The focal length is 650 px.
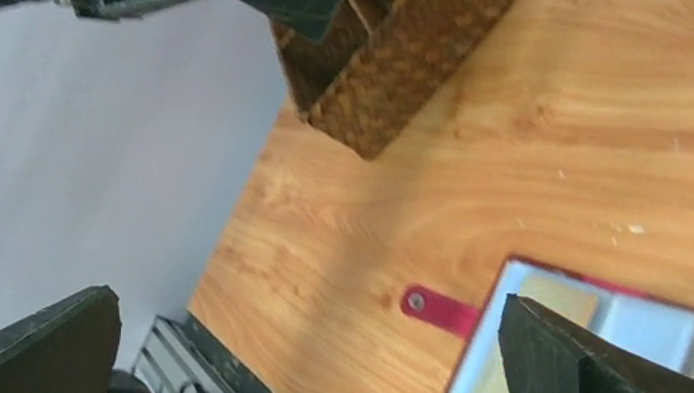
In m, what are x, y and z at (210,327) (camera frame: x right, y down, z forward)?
(-0.149, 0.143, 0.702)

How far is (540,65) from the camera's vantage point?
472 millimetres

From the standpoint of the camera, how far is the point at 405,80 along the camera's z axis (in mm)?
543

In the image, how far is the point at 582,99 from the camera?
16.82 inches

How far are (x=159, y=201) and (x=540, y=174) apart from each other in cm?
51.9

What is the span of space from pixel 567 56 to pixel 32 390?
1.392ft

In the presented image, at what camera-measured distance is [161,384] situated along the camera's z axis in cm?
73.6

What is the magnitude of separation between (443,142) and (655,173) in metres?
0.188

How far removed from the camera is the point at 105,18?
41.1 cm

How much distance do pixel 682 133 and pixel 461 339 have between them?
0.582 ft

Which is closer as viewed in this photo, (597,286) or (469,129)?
(597,286)

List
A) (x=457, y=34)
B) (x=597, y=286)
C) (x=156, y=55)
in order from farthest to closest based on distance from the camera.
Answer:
(x=156, y=55) → (x=457, y=34) → (x=597, y=286)

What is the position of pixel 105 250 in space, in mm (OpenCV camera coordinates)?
(-294, 65, 778)

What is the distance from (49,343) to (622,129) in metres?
0.361

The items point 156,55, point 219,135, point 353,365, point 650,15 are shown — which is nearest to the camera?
point 650,15

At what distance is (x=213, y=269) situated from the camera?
76.0cm

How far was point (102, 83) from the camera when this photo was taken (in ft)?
2.451

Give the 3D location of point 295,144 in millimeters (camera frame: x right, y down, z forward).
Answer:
(-58, -58, 729)

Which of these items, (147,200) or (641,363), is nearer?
(641,363)

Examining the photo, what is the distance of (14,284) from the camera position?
2.407ft

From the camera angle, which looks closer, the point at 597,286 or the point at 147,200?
the point at 597,286

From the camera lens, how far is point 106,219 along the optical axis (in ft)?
2.538

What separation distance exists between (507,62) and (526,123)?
0.221ft
